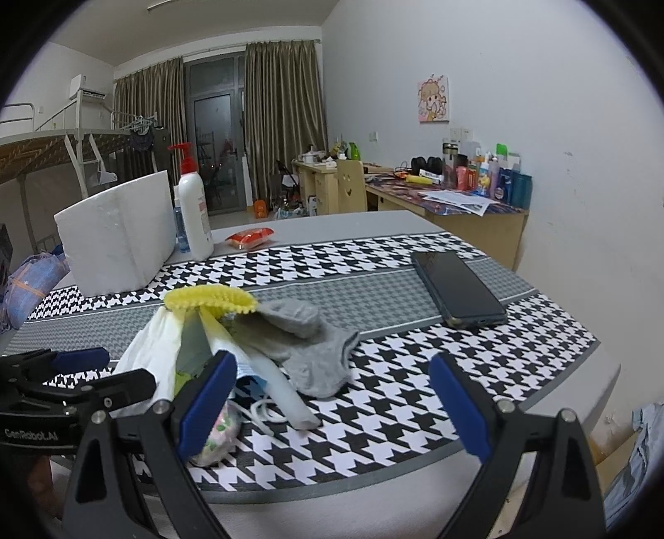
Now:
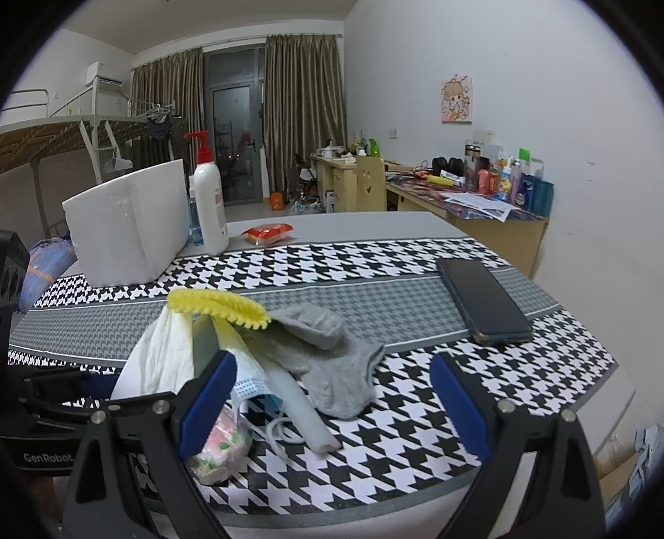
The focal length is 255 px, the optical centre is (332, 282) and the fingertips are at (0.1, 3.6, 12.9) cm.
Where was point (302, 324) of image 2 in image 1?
[282, 315]
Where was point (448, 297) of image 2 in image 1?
[422, 287]
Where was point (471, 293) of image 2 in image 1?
[445, 283]
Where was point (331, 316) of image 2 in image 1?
[309, 307]
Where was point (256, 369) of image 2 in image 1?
[241, 356]
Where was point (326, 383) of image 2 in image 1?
[305, 366]
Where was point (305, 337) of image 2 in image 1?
[285, 326]
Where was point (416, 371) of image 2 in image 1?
[390, 354]
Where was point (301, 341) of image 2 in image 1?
[281, 330]
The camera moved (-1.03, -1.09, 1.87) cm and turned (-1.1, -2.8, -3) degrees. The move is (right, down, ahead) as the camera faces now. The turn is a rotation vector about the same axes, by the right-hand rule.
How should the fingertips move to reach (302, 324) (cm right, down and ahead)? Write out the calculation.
Match in image 1: (282, 315)
Lens distortion: small
With the camera's turn undone = (282, 315) rotated by (1.1, 2.8, 3) degrees = (293, 307)
Disparity in y = 307 − 324 = -17 px
Pixels from centre = 307 − 282 = 25 px
Depth = (focal length × move down − pixels from centre × move ahead) / disparity = (255 × (-1.09) − 25 × 1.87) / (-17) = (-277.95 − 46.75) / (-17) = -324.7 / (-17) = 19.1 cm
Right of the camera = (x − centre x) × depth / focal length = (302 − 332) × 19.1 / 255 = -2.2 cm
Down from the camera = (y − centre y) × depth / focal length = (324 − 282) × 19.1 / 255 = 3.1 cm
Offset = (right, down, depth) − fingertips = (-2.2, 3.1, 19.1) − (0.1, 3.6, 12.9) = (-2.3, -0.5, 6.2) cm
Would the fingertips close on that exact spot? no
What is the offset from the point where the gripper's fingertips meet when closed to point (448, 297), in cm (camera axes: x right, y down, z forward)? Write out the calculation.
Match in image 1: (422, 287)
Lens distortion: too large to triangulate
Depth by eye ≈ 27.5 cm
Right of the camera ≈ 13.5 cm
Down from the camera ≈ 1.7 cm
Offset = (right, down, depth) − fingertips = (13.5, 1.7, 27.5) − (0.1, 3.6, 12.9) = (13.4, -1.9, 14.6) cm
Would the fingertips close on that exact spot? no
